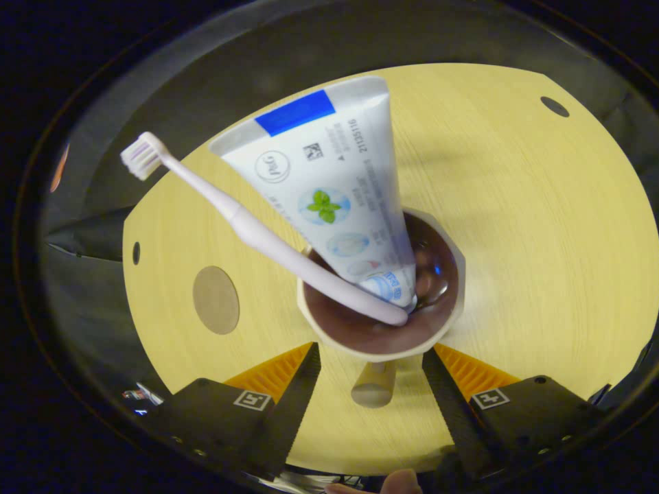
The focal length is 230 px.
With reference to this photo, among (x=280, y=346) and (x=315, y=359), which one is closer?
(x=315, y=359)

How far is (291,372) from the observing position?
102 mm

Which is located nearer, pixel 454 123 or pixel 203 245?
pixel 454 123

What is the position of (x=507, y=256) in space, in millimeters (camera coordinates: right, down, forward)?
(159, 9, 153)

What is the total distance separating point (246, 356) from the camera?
0.220 metres

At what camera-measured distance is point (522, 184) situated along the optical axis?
158 mm

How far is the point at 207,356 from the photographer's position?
0.242 m

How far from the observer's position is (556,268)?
12.9cm

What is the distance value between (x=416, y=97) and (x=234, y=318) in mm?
391

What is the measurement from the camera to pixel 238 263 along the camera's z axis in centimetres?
24.5

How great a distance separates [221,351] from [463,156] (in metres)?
0.389

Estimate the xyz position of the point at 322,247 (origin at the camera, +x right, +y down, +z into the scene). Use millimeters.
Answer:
(-3, 0, 83)

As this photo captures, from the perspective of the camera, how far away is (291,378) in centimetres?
9.5

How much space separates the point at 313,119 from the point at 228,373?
0.314m

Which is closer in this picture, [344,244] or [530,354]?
[344,244]

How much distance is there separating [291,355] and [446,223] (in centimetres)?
17.6

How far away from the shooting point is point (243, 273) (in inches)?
9.44

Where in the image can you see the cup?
(377, 343)
